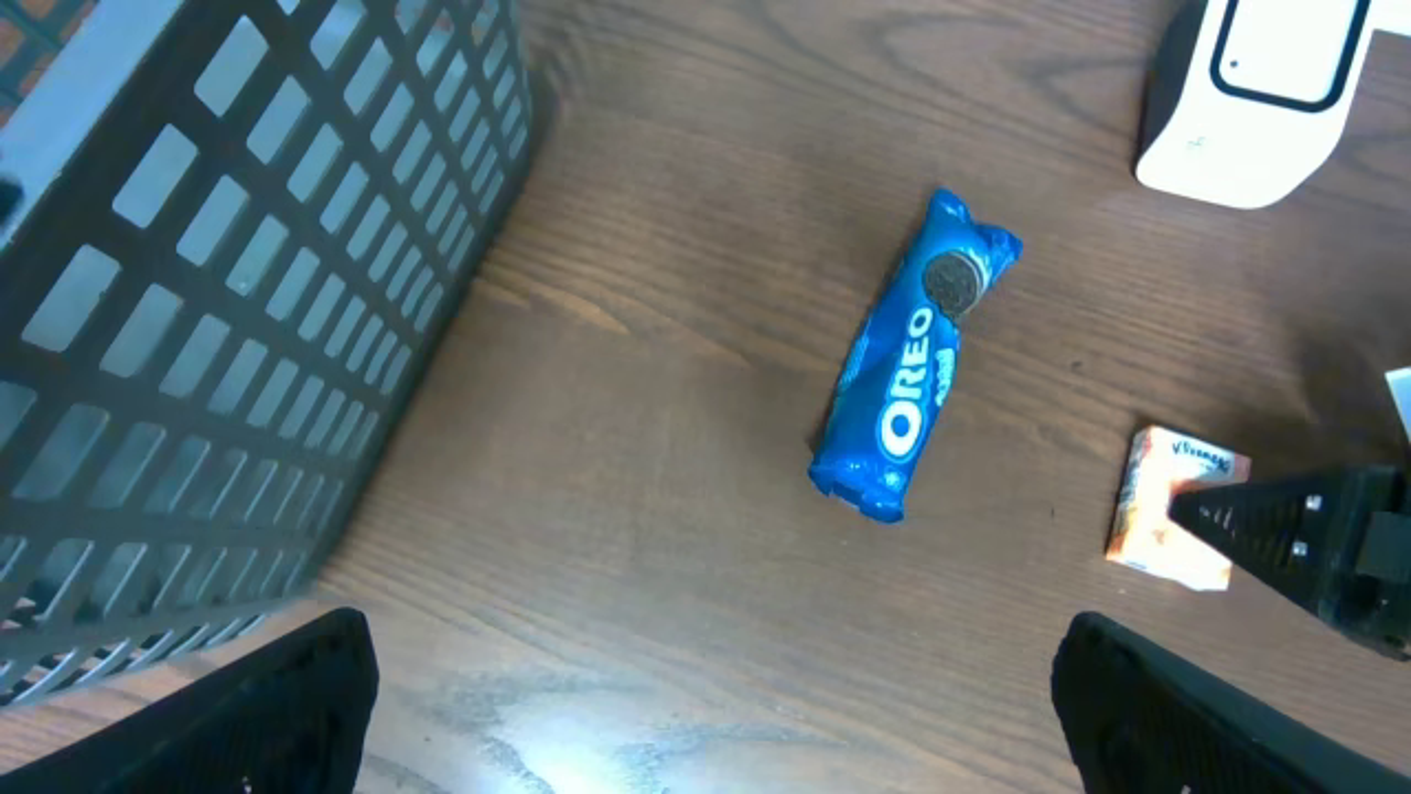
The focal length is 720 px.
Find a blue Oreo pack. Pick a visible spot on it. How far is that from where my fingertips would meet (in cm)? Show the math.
Where the fingertips would meet: pixel (704, 652), depth: about 9.5 cm
Blue Oreo pack: pixel (898, 373), depth: about 38.6 cm
Ahead = object depth - fingertip depth = 38.6 - 9.5 = 29.1 cm
Right of the fingertips: about 10.2 cm
Down from the fingertips: about -4.7 cm
Straight-line distance = sqrt(ahead^2 + right^2 + down^2) = sqrt(29.1^2 + 10.2^2 + (-4.7)^2) = 31.2 cm
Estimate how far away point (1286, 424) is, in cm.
40.9
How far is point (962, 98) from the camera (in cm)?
46.8
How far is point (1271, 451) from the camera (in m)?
0.405
